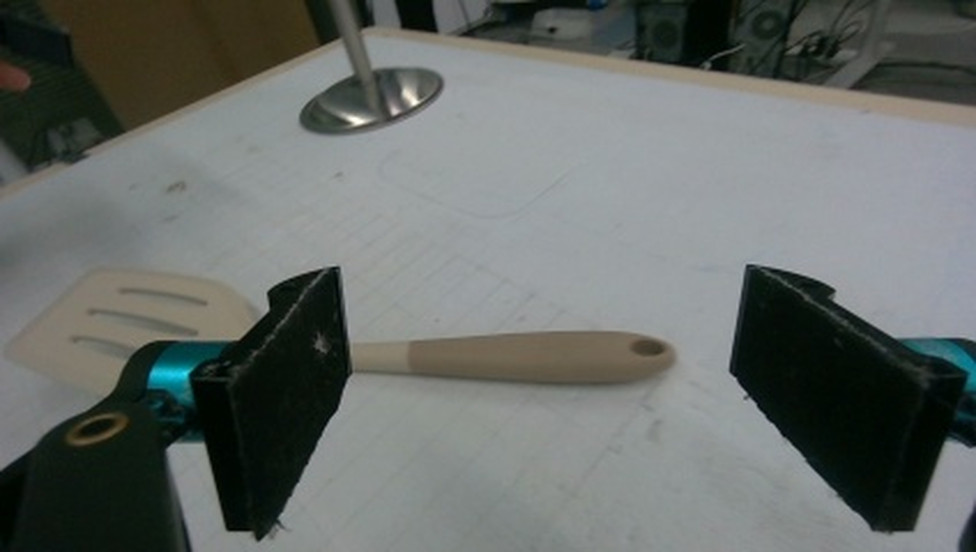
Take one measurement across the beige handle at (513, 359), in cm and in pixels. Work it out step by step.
Physical size ≈ 2.0 cm
Opposite edges: (513, 334), (513, 380)
Size in pixels = 380 − 334 = 46 px
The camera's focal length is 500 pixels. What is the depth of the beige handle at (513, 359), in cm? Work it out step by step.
Distance = focal length × physical size / size in pixels = 500 × 2.0 / 46 = 21.7 cm
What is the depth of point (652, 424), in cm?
19.8
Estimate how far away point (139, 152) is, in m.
0.510
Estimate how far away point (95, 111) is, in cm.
217.7
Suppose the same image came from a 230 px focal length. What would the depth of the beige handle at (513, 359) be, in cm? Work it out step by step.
Distance = focal length × physical size / size in pixels = 230 × 2.0 / 46 = 10.0 cm
